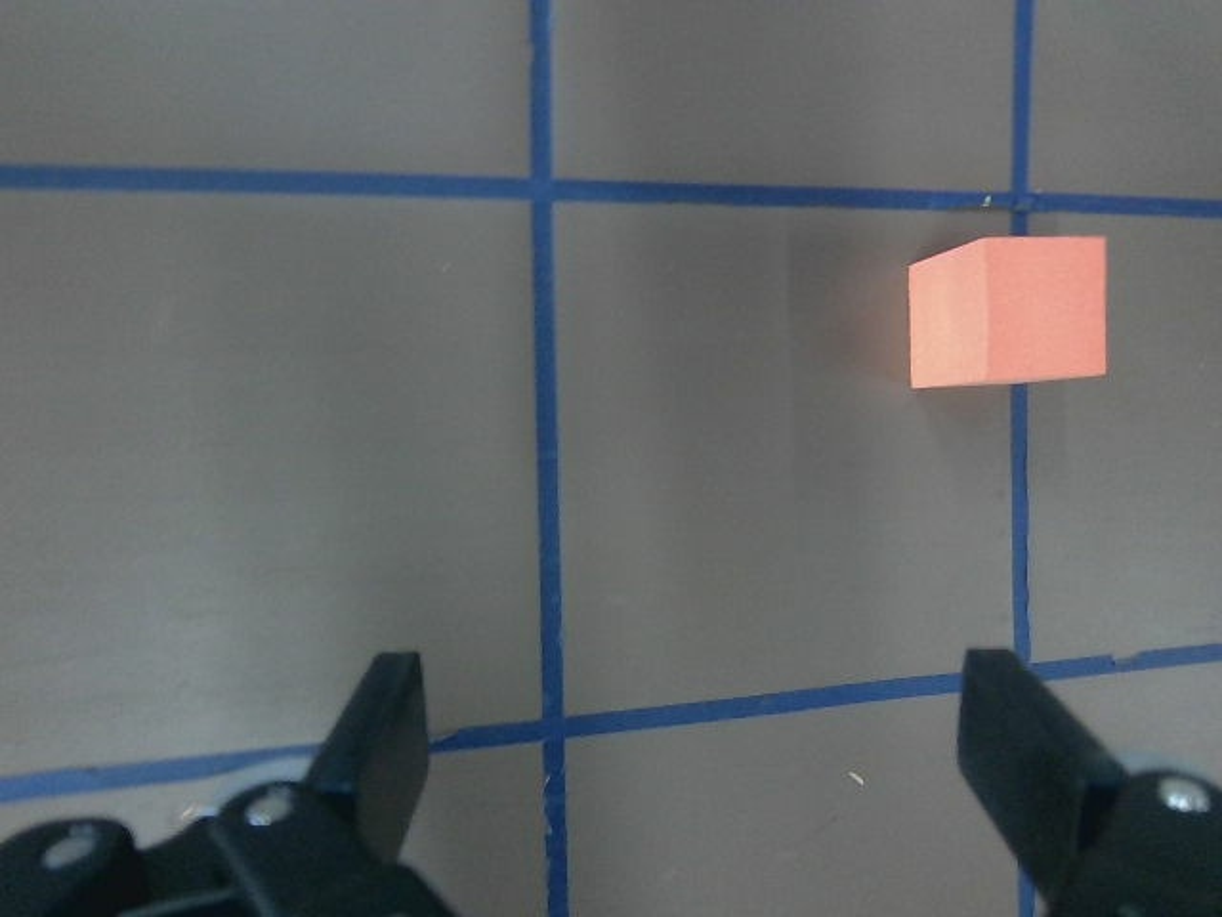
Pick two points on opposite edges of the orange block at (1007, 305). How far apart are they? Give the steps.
True size ≈ 6.2 cm
Edges: (1006, 237), (1010, 382)
Apparent size = sqrt((1010 - 1006)^2 + (382 - 237)^2) = 145 px
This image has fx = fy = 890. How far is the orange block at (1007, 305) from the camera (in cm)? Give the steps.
Depth = focal length * true size / apparent size = 890 * 6.2 / 145 = 38.1 cm
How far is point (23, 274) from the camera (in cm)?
35.8
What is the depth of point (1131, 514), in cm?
46.9
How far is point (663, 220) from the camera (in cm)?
41.2
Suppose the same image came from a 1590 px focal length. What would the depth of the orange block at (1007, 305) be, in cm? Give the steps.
Depth = focal length * true size / apparent size = 1590 * 6.2 / 145 = 68.0 cm
